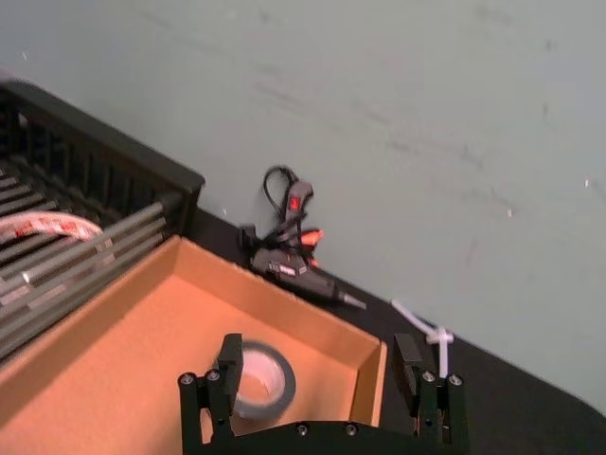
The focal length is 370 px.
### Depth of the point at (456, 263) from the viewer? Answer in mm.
around 379 mm

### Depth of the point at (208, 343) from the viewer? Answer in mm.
around 294 mm

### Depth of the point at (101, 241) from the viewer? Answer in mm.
around 236 mm

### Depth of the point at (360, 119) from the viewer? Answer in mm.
around 347 mm

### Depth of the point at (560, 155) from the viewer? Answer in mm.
around 311 mm

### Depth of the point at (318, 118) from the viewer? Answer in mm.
around 359 mm

